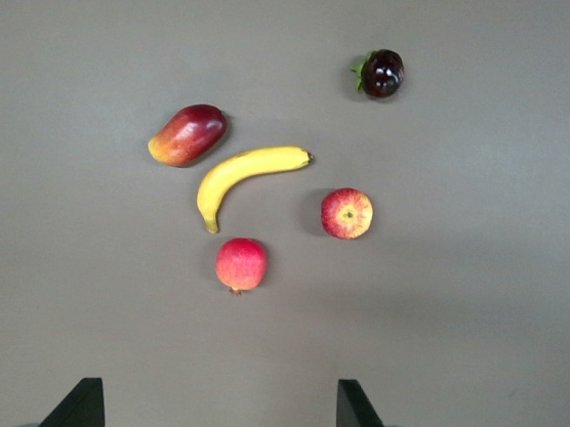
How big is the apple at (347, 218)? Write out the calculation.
True size ≈ 7.1 cm
Endpoints: (347, 187), (347, 239)
Apparent size = 239 − 187 = 52 px
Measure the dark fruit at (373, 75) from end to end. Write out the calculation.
True size ≈ 6.1 cm
Endpoints: (357, 80), (403, 68)
Apparent size = √((403 − 357)² + (80 − 68)²) = 48 px
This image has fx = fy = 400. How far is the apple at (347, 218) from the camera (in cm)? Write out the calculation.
Distance = focal length × true size / apparent size = 400 × 7.1 / 52 = 54.6 cm
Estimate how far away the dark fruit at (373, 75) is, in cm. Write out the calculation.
Distance = focal length × true size / apparent size = 400 × 6.1 / 48 = 50.8 cm
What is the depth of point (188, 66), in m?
0.599
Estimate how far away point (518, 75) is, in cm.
55.3
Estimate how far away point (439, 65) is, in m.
0.561
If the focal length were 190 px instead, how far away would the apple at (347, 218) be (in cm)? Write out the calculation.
Distance = focal length × true size / apparent size = 190 × 7.1 / 52 = 25.9 cm
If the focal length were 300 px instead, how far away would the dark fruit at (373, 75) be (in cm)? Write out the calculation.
Distance = focal length × true size / apparent size = 300 × 6.1 / 48 = 38.1 cm
